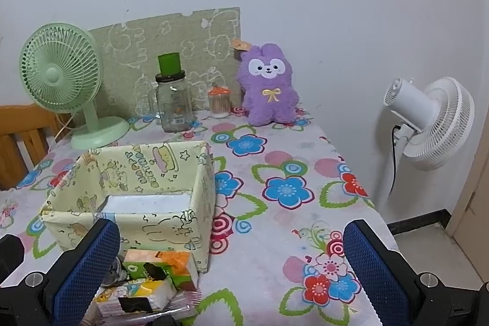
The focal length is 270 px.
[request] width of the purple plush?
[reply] About 4.7 inches.
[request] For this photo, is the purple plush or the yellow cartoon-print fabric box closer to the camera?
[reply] The yellow cartoon-print fabric box.
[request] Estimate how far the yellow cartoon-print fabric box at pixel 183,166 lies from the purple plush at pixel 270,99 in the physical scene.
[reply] About 12.4 inches.
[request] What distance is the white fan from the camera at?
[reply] About 22.7 inches.
